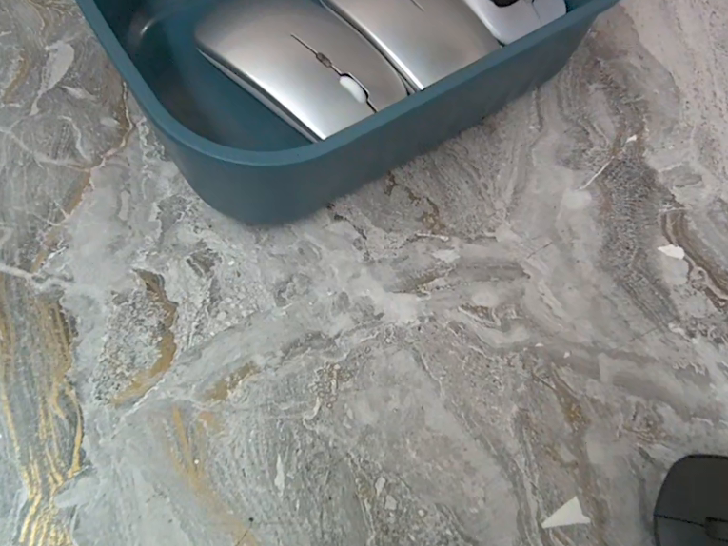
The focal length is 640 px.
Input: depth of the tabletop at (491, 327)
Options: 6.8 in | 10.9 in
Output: 10.9 in
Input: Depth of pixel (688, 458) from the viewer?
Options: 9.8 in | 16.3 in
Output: 9.8 in
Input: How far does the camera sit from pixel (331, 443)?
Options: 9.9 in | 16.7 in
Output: 9.9 in
